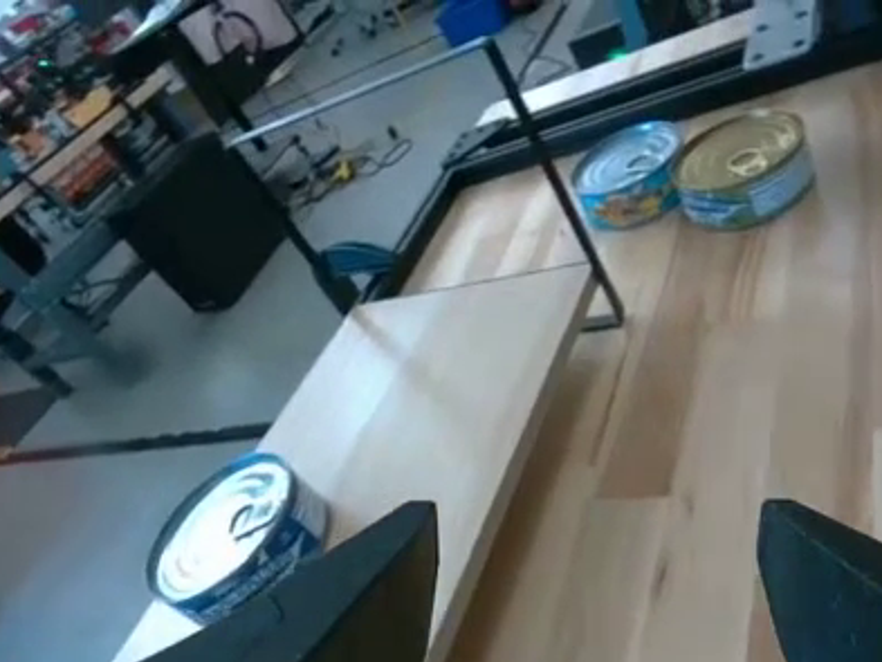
> Would the blue-labelled albacore tuna tin at (622,187) be on the left or right hand side of a person facing the camera head-on?
left
> If the left and right halves of the photo were swapped, would the blue-labelled albacore tuna tin at (622,187) end up in the left half?
yes
